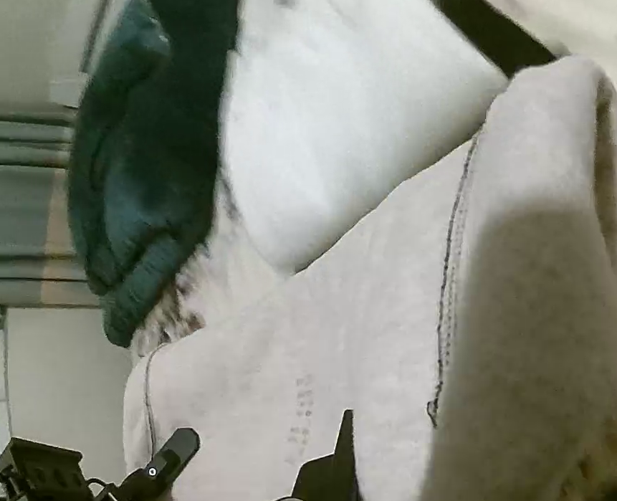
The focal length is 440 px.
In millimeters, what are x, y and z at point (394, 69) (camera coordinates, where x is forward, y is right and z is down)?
(287, 55, -128)

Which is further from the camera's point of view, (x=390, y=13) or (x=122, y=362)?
(x=122, y=362)

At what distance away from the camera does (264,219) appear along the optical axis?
15.67 inches

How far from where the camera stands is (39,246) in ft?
5.001

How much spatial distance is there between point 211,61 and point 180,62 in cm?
6.7

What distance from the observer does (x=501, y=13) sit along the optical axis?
11.15 inches

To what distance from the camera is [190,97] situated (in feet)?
2.701

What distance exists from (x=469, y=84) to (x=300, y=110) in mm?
144

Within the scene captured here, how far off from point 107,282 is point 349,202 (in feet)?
3.337

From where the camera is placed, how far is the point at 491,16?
286mm

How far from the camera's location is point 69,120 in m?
1.768

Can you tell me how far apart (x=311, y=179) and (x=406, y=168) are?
0.251ft

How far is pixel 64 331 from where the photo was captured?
1491 millimetres

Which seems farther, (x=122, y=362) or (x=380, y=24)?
(x=122, y=362)

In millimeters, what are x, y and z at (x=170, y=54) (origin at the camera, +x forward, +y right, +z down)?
(866, -313, -428)

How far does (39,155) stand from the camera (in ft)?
5.389

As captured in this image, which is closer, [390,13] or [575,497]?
[575,497]

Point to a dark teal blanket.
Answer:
(142,147)
